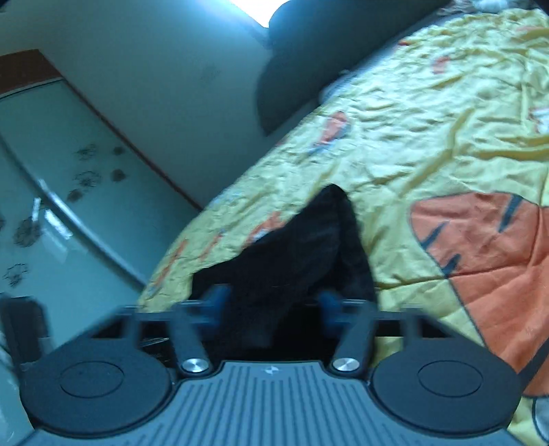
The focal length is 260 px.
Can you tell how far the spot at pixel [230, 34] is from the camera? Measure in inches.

About 46.8 inches.

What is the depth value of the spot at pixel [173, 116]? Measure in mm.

About 1504 millimetres.

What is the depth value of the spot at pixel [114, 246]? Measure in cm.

About 115.4 centimetres.

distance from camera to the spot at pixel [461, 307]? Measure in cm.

About 10.0 centimetres.

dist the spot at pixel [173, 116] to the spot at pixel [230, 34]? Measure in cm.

About 65.8 centimetres.

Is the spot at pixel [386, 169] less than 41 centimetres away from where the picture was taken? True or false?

True.

